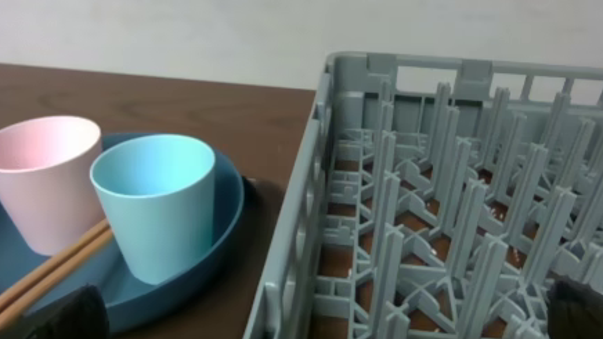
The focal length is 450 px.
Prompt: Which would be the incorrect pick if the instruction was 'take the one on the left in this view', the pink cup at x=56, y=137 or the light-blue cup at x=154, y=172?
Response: The light-blue cup.

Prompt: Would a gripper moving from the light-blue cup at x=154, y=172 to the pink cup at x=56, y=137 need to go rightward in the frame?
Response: No.

